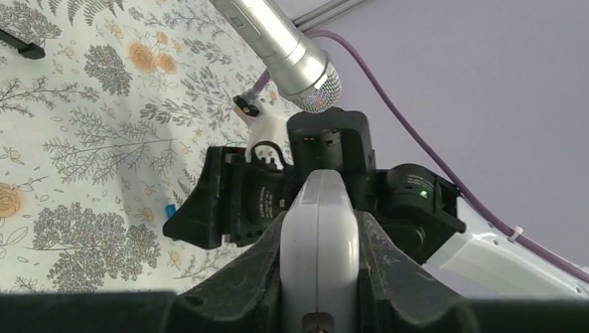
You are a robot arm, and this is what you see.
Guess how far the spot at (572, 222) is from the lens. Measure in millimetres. 747 millimetres
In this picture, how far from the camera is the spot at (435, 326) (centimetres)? 3.6 centimetres
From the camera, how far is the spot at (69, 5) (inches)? 19.2 inches
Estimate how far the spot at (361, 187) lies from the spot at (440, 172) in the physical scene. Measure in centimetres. 55.5 centimetres
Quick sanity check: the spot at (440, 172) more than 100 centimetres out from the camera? no
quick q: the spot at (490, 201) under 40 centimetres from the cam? no
